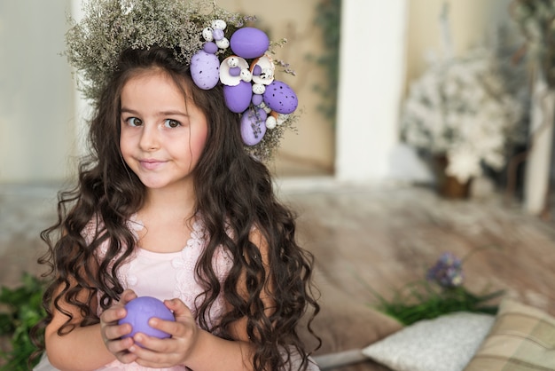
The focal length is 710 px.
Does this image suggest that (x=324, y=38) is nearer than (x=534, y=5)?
No

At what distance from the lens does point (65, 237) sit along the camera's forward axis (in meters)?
1.61

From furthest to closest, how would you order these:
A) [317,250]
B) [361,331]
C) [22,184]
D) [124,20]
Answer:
[22,184] > [317,250] > [361,331] > [124,20]

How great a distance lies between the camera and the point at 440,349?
7.21 ft

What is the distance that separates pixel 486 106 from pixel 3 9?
2954 millimetres

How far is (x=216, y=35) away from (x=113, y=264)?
22.4 inches

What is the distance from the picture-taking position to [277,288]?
162 cm

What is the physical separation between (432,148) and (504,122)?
473 millimetres

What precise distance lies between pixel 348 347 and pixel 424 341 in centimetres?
24

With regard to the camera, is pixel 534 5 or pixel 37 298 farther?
pixel 534 5

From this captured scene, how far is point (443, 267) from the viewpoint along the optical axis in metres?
2.64

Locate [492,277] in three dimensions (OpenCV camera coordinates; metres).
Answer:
(0.96, 0.41, 3.17)

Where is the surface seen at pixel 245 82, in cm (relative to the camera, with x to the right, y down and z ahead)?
(-7, -22, 152)

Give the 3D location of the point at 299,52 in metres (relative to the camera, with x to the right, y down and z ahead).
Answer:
(0.14, -0.88, 4.72)

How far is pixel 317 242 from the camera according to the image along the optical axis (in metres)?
3.62

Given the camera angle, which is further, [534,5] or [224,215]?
[534,5]

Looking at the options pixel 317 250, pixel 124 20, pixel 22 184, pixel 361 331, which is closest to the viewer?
pixel 124 20

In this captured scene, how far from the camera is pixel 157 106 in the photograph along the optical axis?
4.86 feet

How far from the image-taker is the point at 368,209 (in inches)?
170

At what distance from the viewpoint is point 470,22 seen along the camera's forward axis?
16.1 feet

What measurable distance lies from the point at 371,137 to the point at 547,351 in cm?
295

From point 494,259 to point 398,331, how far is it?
1.20 m

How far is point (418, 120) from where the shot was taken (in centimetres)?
469
